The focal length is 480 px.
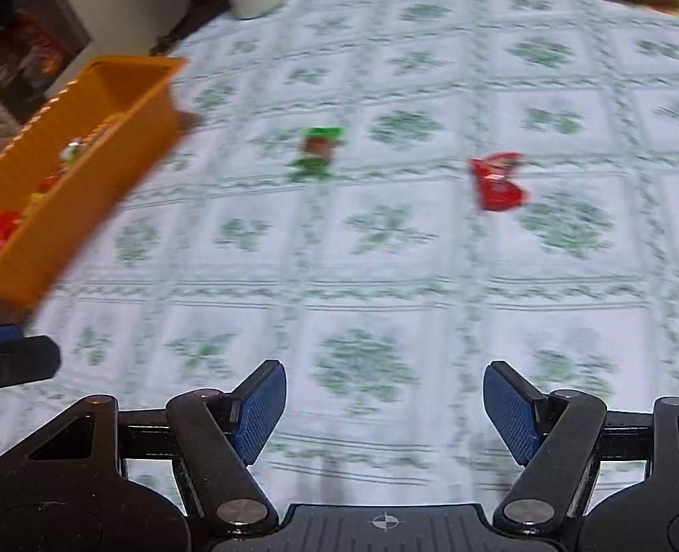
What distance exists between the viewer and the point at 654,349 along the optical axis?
19.0 centimetres

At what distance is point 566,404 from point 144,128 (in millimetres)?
386

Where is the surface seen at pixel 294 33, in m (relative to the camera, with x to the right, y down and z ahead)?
(-0.050, -0.248, 0.461)

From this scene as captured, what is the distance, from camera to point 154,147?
401 millimetres

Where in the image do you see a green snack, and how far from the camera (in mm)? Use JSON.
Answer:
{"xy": [318, 150], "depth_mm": 320}

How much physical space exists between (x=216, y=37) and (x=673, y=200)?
1.691 feet

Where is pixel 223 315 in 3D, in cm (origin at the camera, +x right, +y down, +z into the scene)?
(-6.9, 2.4, 28.6)

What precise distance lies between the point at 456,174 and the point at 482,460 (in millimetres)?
168

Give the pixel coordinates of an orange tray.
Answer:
(124,108)

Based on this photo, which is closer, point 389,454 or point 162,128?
point 389,454

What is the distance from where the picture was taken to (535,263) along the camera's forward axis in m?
0.237

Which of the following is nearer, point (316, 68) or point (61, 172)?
point (316, 68)

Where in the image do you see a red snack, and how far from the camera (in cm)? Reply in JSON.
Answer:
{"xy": [495, 187], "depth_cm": 25.5}

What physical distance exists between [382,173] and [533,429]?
0.235 metres

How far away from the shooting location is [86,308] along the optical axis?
335mm

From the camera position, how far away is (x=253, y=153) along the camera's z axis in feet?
1.186

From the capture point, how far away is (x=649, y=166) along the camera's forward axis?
9.52 inches

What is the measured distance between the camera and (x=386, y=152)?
1.038 ft

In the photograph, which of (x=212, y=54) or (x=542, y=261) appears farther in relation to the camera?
(x=212, y=54)

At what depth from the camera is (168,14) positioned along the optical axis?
2.346 metres
